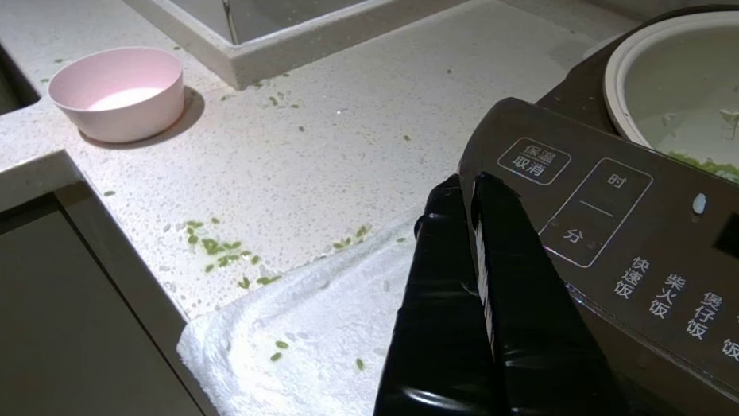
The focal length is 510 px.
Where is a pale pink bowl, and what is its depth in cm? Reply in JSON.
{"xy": [117, 91], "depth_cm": 53.3}
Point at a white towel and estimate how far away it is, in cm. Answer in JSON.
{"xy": [293, 401], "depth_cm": 30.7}
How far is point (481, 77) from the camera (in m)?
0.592
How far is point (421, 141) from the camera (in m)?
0.502
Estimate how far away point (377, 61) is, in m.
0.612
